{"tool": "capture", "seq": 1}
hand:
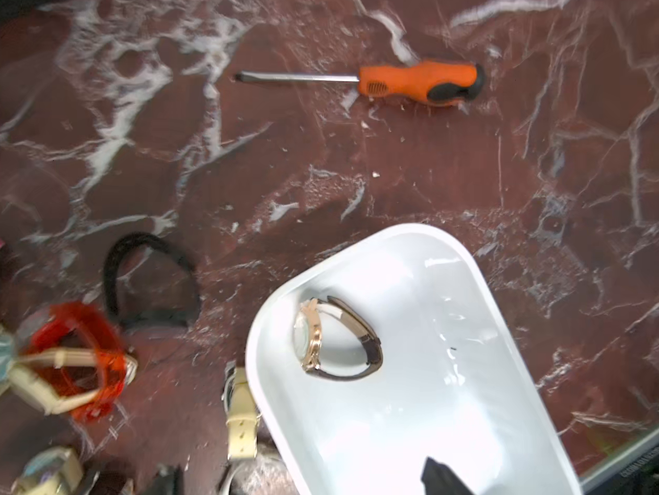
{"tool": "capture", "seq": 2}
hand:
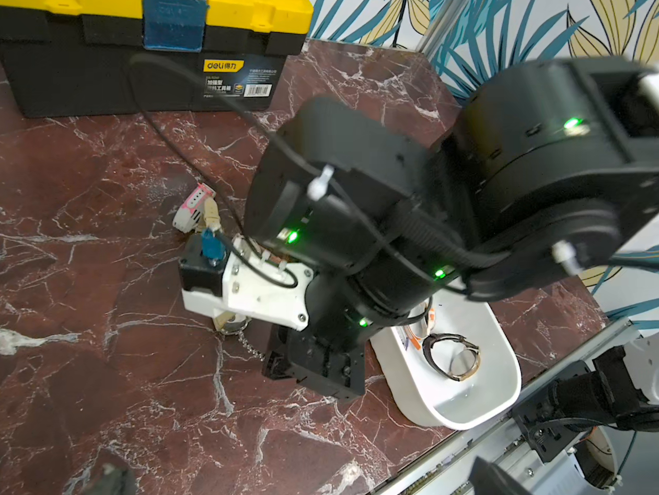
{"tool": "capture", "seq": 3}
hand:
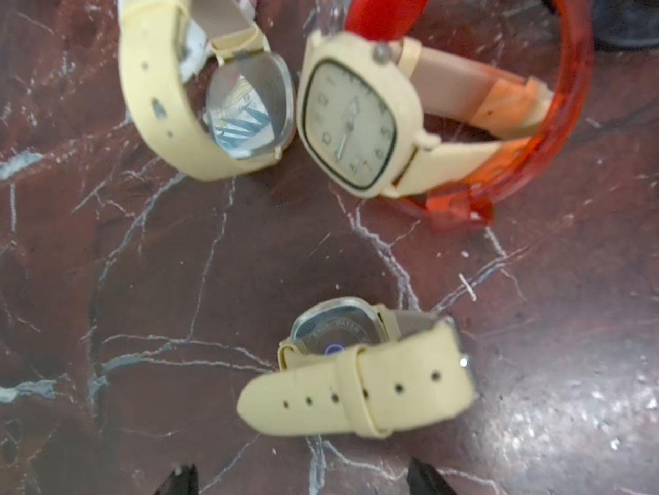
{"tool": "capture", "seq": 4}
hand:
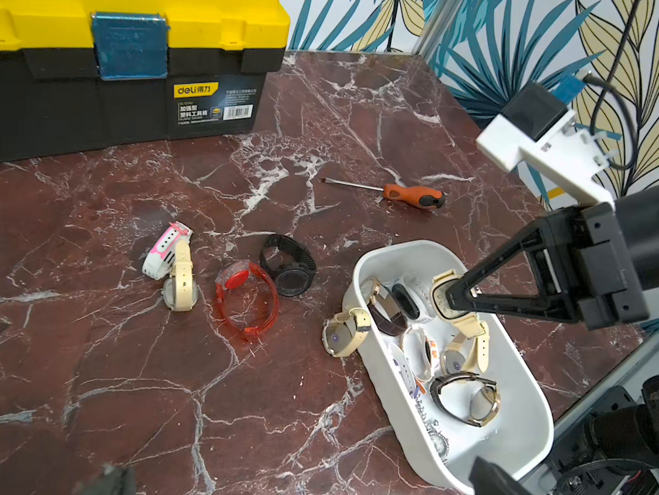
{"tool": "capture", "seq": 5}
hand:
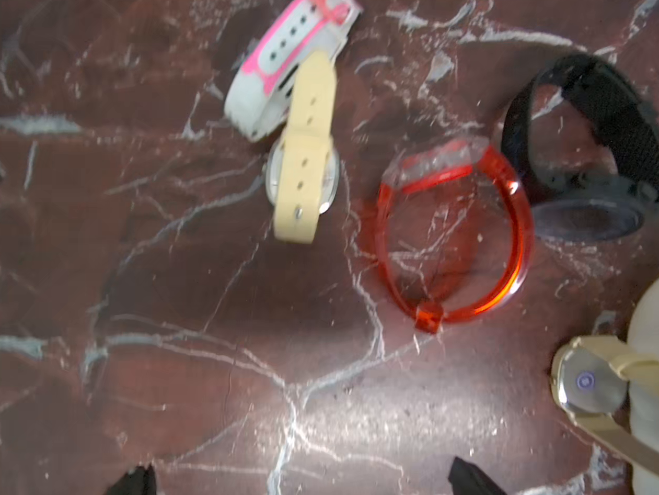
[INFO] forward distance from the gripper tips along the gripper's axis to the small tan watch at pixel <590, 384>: 6.9 centimeters
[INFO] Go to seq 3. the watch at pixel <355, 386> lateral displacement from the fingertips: Right: 1.0 centimeters
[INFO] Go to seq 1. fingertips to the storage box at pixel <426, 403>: 22.0 centimeters
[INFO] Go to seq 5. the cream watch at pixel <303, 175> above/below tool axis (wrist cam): Up: 6.6 centimeters
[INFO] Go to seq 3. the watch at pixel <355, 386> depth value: 6.8 centimeters
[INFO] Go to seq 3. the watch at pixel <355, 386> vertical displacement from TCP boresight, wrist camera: Up: 4.0 centimeters
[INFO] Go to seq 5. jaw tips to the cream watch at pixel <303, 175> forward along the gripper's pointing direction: 5.0 centimeters
